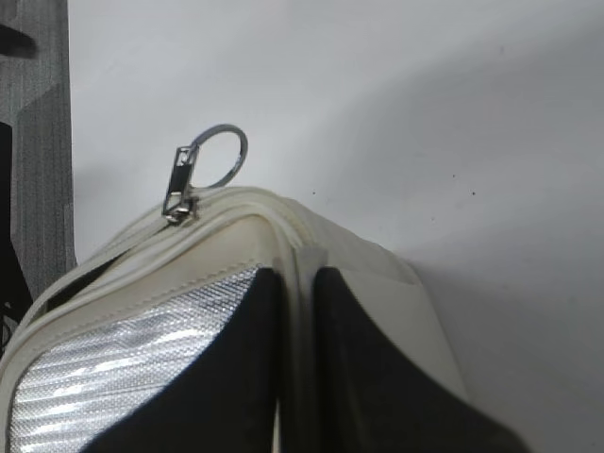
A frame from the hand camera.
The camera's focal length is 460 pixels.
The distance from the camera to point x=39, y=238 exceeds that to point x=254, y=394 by 167.5 cm.
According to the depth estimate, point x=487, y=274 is 19.4 cm from the camera.
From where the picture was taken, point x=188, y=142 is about 31.3 cm away.
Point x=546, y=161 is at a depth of 19.3 cm.
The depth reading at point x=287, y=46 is 28.7 cm.
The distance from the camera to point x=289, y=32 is 28.9 cm.
